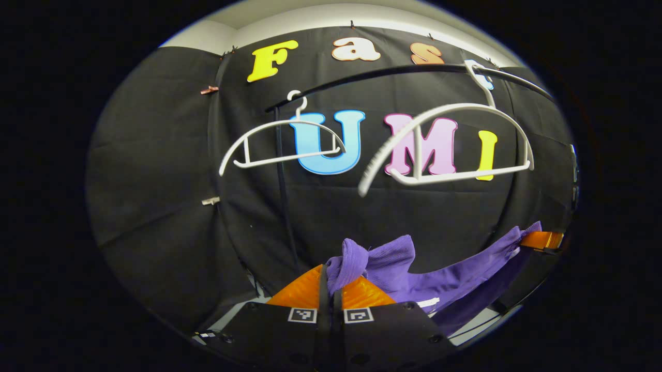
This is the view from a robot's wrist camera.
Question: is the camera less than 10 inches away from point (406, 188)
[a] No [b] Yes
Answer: [a] No

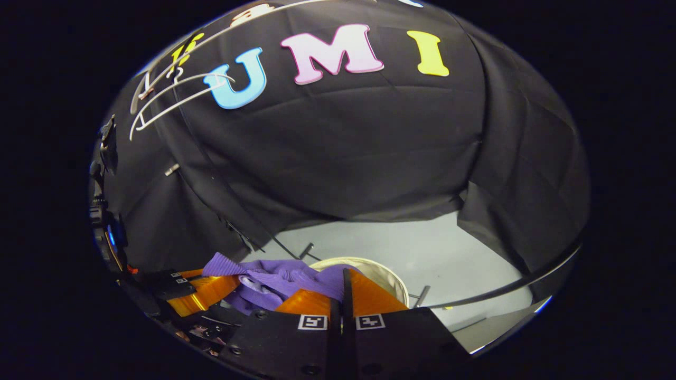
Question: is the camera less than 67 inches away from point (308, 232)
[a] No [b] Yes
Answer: [b] Yes

